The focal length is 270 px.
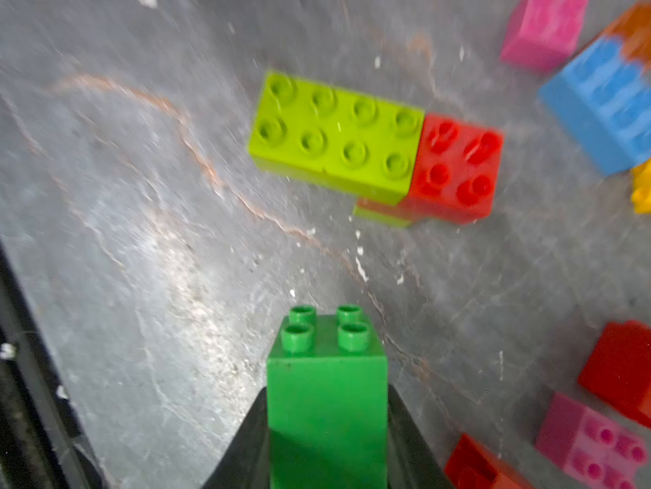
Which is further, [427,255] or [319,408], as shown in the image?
[427,255]

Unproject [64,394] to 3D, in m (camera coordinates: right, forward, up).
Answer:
(-0.154, 0.162, -0.083)

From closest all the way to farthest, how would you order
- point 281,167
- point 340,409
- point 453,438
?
point 340,409, point 281,167, point 453,438

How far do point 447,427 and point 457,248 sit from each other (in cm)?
9.3

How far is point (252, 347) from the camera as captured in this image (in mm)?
153

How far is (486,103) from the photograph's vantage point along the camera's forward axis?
0.548 ft

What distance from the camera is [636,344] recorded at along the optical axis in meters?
0.14

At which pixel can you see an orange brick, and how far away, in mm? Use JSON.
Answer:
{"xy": [649, 34], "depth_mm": 150}

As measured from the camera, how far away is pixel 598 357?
151 mm

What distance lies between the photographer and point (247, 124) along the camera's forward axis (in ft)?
0.54

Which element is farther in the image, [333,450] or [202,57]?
[202,57]

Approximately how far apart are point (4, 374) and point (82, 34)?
0.640 ft

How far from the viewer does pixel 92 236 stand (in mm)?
157

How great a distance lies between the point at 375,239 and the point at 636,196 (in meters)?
0.15

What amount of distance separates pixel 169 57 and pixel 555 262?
0.847 feet

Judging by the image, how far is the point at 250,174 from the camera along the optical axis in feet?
0.53

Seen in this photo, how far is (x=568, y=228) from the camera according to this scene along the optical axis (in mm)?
162

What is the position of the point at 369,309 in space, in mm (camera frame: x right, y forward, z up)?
(25, 156, -34)
